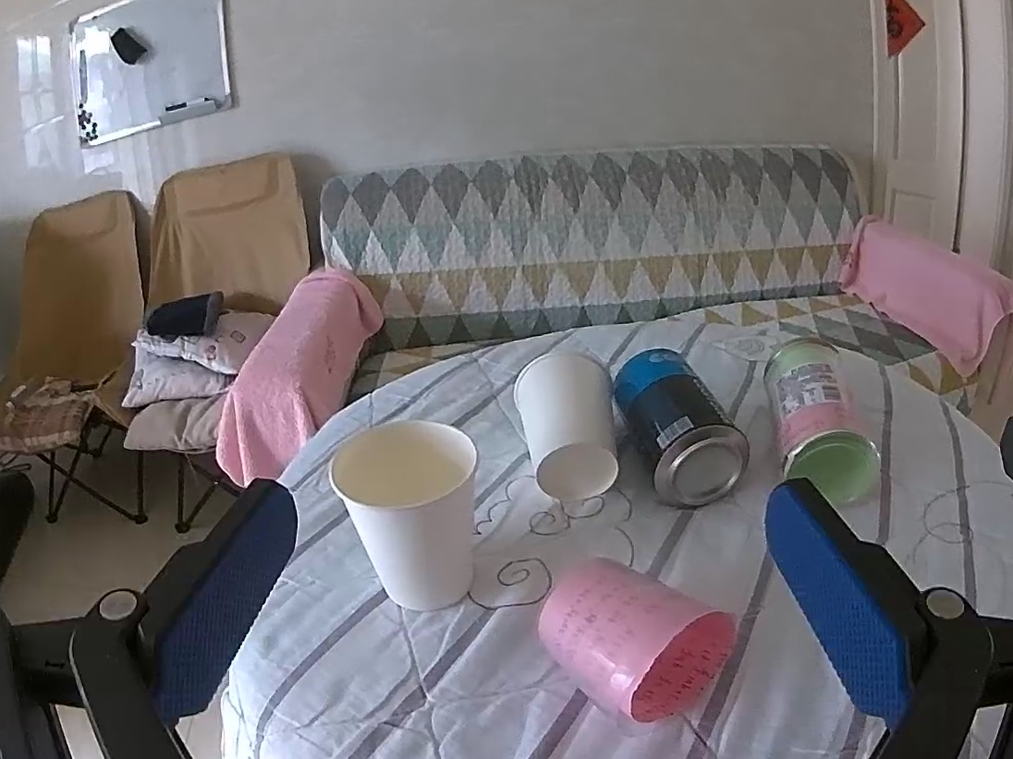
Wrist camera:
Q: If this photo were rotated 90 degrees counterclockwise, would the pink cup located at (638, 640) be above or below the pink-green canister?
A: below
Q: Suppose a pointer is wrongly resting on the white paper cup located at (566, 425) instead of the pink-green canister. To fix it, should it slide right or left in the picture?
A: right
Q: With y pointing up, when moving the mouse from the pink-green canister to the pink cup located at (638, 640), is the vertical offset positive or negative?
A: negative
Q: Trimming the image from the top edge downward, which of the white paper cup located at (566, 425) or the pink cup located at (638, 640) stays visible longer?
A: the pink cup
